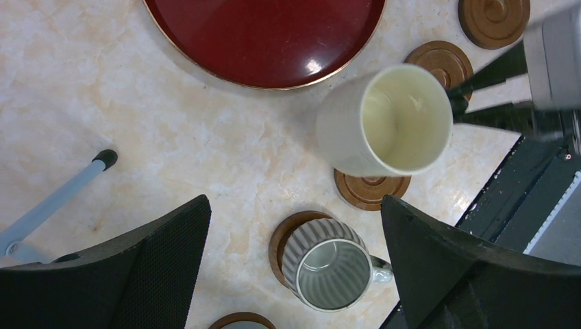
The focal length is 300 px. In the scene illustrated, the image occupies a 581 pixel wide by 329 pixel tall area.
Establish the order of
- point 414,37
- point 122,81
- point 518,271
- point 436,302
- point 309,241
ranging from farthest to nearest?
point 414,37, point 122,81, point 309,241, point 436,302, point 518,271

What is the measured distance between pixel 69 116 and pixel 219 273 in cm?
25.8

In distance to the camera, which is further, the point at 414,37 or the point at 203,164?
the point at 414,37

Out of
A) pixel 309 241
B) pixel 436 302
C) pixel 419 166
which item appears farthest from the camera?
pixel 309 241

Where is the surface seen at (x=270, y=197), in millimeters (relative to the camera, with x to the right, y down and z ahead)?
(-33, 43, 387)

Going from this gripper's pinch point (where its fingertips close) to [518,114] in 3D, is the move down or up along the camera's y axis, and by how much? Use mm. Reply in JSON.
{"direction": "up", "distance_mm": 52}

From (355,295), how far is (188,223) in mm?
274

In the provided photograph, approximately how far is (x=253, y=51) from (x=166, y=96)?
12.0 centimetres

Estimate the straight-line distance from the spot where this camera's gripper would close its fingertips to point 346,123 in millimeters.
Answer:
129

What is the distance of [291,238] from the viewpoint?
34.5 centimetres

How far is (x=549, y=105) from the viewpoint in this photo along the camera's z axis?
0.525 feet

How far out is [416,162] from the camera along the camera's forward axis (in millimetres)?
259

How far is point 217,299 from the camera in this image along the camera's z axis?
0.38 m

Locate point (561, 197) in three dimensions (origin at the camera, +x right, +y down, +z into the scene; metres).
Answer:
(0.421, 0.052, 0.463)

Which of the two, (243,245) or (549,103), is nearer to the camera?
(549,103)

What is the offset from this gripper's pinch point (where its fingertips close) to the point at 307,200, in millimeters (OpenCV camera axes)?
(16, 29, 247)

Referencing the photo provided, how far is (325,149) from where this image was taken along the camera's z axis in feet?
1.02

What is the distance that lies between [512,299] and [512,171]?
483 mm

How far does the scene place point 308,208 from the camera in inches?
15.64

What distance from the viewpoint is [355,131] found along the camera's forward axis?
24.2cm

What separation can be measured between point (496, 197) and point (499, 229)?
0.165 ft

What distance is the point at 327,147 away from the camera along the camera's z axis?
303 millimetres

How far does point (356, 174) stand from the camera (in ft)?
0.96

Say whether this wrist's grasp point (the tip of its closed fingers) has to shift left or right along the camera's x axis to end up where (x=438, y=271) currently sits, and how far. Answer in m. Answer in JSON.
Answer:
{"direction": "right", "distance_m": 0.044}

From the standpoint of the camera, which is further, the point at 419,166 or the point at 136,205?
the point at 136,205

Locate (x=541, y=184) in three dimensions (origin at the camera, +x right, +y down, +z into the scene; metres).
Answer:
(0.384, 0.031, 0.456)

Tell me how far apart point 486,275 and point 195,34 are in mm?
375
